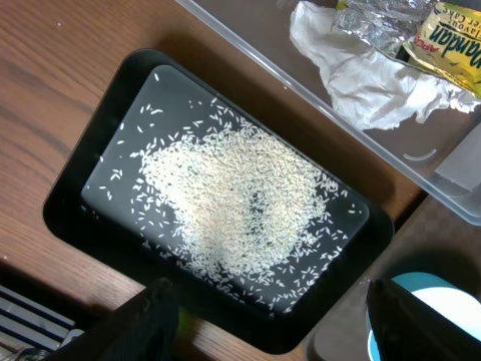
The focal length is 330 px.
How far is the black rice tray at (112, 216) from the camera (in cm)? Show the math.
Real size ~ 28.2 cm
Opposite edges: (87, 129), (333, 302)
Apparent size = sqrt((333 - 87)**2 + (302 - 129)**2) = 301 px
Distance = focal length * real size / apparent size = 330 * 28.2 / 301 = 30.9 cm
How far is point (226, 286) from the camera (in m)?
0.347
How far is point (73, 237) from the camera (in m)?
0.294
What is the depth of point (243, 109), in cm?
29.8
